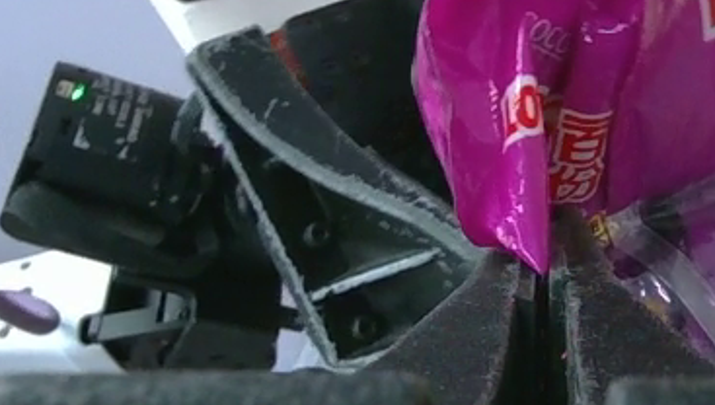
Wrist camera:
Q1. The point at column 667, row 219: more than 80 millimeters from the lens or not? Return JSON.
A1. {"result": true}

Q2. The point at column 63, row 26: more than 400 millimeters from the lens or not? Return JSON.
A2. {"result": true}

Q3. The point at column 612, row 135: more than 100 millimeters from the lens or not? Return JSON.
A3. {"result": true}

